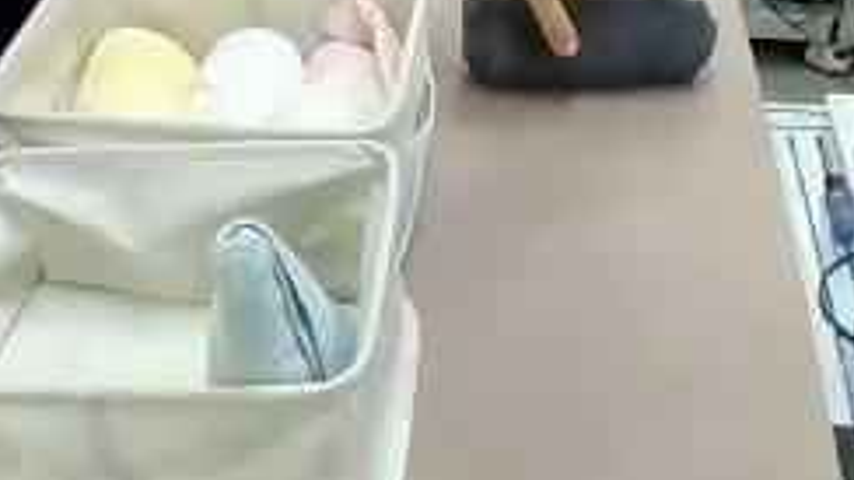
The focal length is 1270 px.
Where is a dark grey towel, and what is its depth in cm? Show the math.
Location: (649, 40)
Endpoints: (463, 38), (715, 38)
Size in the image = 715 − 463 = 252 px
Physical size ≈ 21.0 cm
Depth = focal length × physical size / size in the image = 1270 × 21.0 / 252 = 105.8 cm
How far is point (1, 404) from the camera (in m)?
0.63
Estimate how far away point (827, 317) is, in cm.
102.4
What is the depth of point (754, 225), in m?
0.89
